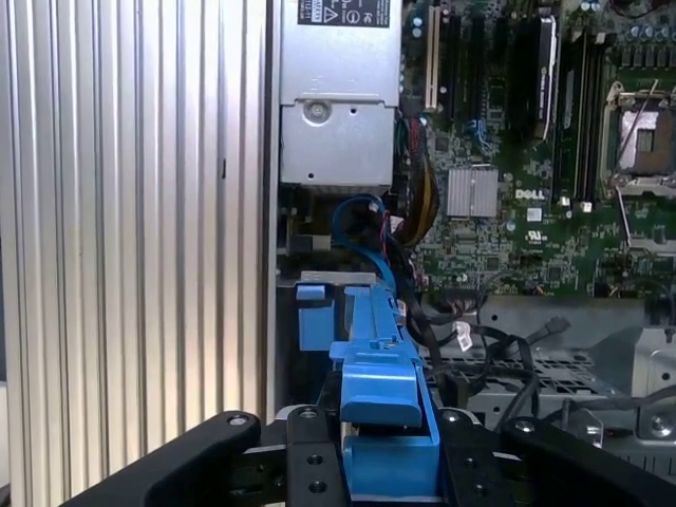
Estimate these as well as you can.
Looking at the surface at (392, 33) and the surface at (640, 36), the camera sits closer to the surface at (392, 33).
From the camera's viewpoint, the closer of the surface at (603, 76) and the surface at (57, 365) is the surface at (603, 76).
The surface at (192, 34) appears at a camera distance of 39.1 cm.
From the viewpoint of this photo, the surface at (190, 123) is 39.7 cm away.
